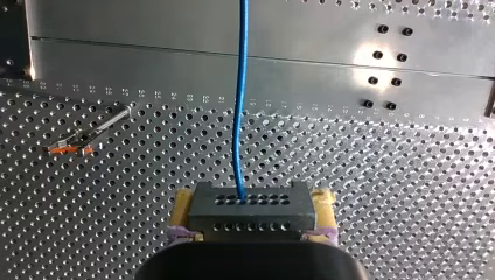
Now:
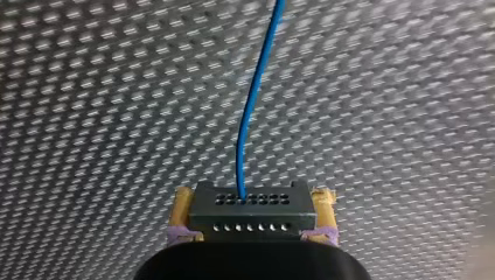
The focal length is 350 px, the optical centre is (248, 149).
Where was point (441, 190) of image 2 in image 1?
out of view
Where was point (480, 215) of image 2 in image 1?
out of view
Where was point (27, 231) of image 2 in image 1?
out of view
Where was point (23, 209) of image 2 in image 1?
out of view
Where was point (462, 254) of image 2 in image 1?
out of view
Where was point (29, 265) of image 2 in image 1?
out of view
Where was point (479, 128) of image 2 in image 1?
out of view
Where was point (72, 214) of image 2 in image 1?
out of view
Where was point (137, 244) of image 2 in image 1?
out of view
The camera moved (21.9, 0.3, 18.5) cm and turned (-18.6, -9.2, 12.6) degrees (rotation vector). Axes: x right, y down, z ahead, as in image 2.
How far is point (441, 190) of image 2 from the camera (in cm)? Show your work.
Match in image 1: out of view, so can't triangulate
Depth by eye ≈ 39.4 cm
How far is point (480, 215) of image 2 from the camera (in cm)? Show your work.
Match in image 1: out of view, so can't triangulate
Depth by eye ≈ 41.7 cm
